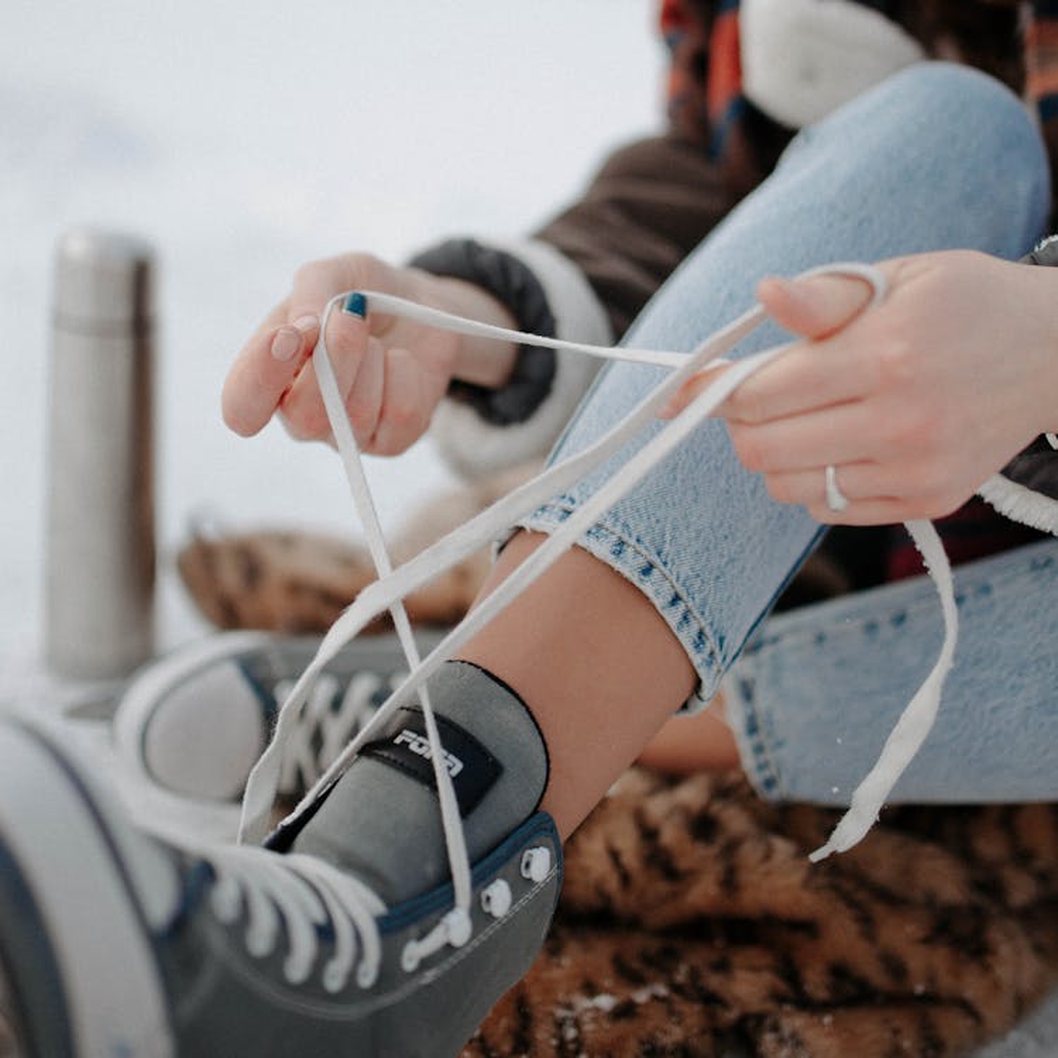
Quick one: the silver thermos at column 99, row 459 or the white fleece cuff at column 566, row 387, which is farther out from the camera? It's the silver thermos.
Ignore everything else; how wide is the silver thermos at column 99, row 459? That'd be about 5.9 centimeters.
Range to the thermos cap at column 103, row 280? Around 105.6 centimeters.
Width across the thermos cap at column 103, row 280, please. About 5.8 centimeters, judging by the image.
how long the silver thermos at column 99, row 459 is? About 25.8 centimeters, I think.
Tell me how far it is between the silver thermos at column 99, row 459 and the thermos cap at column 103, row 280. Estimated: 10.5 centimeters.
